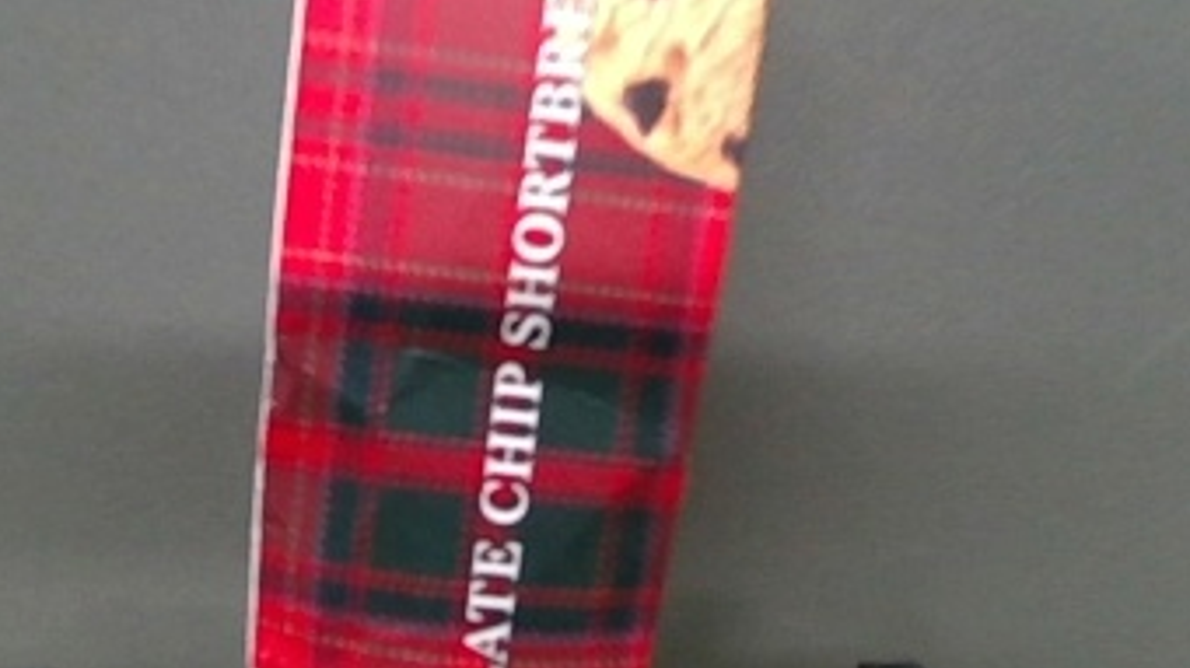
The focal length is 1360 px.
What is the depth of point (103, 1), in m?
0.20
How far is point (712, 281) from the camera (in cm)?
14.1
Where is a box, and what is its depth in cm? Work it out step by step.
Position in the image: (484, 431)
Opposite edges: (262, 401), (690, 446)
Size in the image = √((690 − 262)² + (446 − 401)²) = 430 px
Real size ≈ 4.7 cm
Depth = focal length × real size / size in the image = 1360 × 4.7 / 430 = 14.9 cm
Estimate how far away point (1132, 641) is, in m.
0.23
